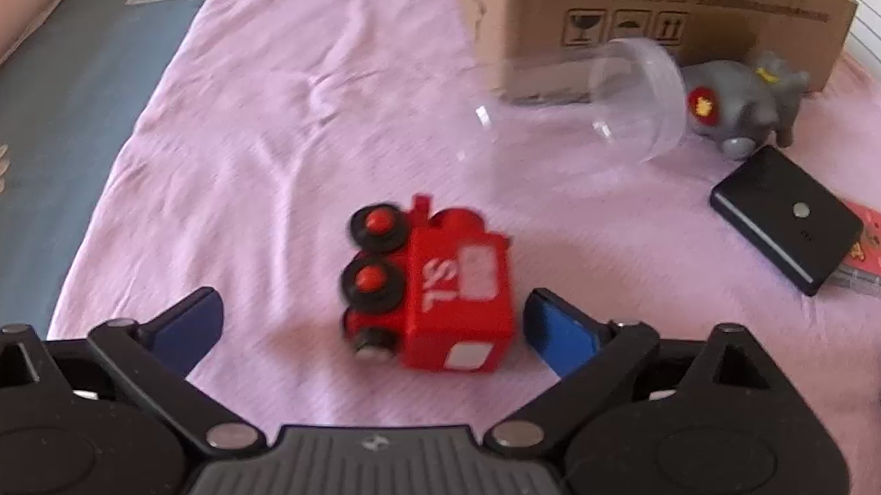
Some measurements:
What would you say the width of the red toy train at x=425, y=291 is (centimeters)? 4.9 centimeters.
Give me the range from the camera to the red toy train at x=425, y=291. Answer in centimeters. 12.9 centimeters.
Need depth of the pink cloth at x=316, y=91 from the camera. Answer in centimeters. 24.1 centimeters.
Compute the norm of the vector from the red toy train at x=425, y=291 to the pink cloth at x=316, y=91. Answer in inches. 5.6 inches.
